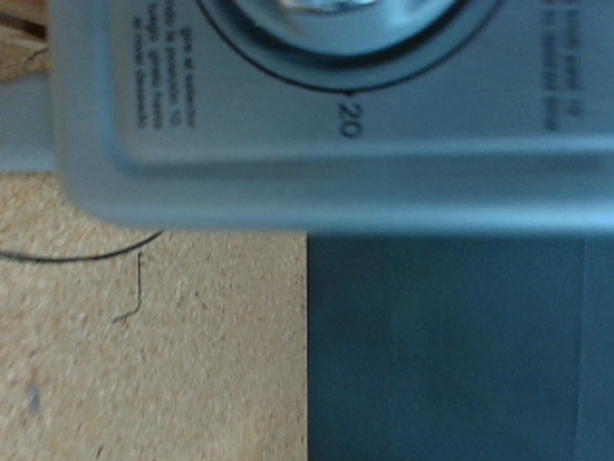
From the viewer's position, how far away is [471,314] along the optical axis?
0.417m

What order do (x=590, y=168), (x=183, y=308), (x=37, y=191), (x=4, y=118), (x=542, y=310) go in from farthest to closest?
1. (x=542, y=310)
2. (x=183, y=308)
3. (x=37, y=191)
4. (x=4, y=118)
5. (x=590, y=168)

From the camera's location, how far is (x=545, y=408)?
1.336ft

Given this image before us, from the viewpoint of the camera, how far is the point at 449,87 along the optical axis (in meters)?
0.071

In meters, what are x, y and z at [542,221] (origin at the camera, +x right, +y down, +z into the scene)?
(0.027, -0.001, 0.070)

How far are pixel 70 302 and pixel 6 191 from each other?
4.4 cm

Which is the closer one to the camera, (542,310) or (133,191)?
(133,191)

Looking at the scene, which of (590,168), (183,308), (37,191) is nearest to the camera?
(590,168)

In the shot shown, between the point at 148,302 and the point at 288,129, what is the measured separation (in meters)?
0.182

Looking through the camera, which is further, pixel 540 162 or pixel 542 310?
pixel 542 310

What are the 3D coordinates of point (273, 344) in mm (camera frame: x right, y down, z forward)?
(-28, 76, 382)

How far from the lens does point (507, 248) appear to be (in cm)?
40.7

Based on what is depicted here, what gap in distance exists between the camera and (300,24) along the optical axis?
0.232 ft

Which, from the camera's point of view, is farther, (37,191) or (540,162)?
(37,191)

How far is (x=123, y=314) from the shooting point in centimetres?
22.3

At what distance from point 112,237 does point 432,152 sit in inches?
6.69

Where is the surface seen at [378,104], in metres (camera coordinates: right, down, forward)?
(0.008, -0.015, 0.072)

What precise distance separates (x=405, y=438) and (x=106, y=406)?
28.3cm

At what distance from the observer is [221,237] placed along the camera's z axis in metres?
0.305

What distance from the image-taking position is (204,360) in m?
0.288

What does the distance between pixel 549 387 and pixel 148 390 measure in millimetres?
285

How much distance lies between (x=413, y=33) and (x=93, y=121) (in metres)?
0.044

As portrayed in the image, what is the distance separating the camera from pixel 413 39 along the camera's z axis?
0.071m
